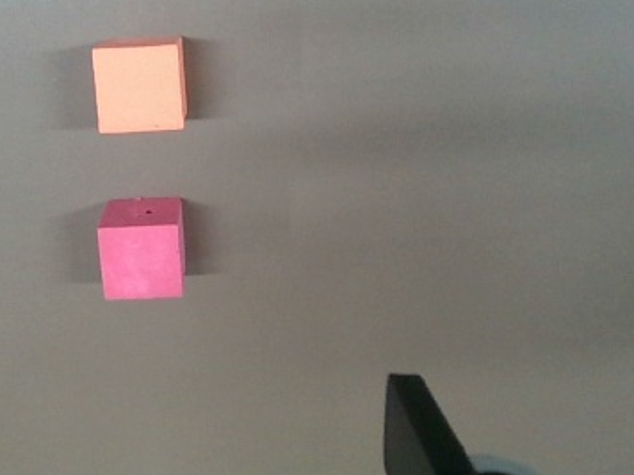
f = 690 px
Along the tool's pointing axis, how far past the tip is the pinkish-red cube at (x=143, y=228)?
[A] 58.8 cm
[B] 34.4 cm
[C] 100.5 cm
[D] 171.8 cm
B
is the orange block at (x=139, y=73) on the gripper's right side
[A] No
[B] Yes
A
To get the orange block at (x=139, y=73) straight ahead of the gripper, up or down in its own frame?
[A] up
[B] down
A
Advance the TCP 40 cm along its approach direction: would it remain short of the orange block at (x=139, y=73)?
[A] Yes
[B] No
B
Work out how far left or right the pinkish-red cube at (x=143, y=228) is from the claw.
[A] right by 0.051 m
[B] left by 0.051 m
B
